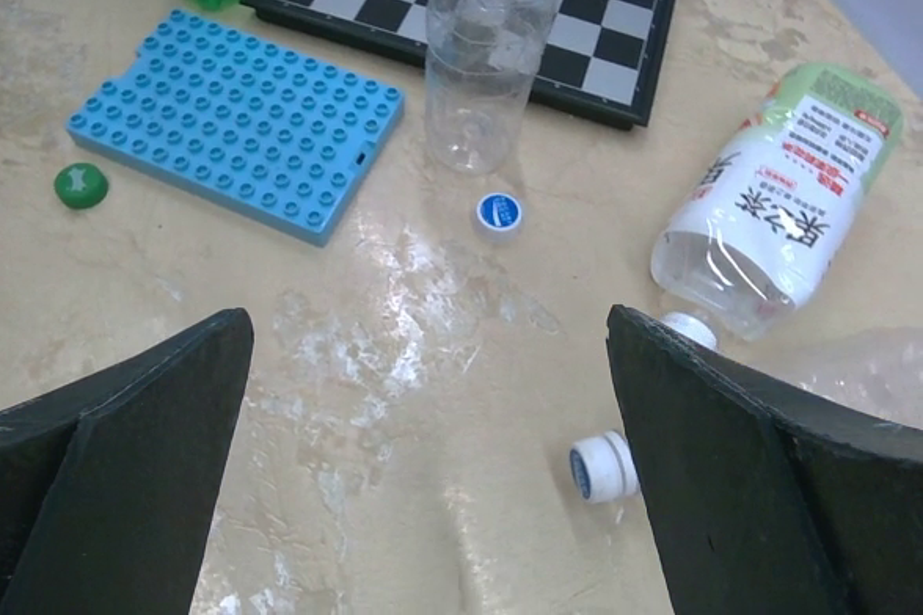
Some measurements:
Prompt: How far is the green cap displaced sideways from the gripper fingers, in meters?
Response: 0.221 m left

Prompt: left or right for the blue studded plate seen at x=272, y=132
Response: left

Prompt: Lateral shift needed to align the end effector with the printed white label, in meters?
Response: 0.196 m right

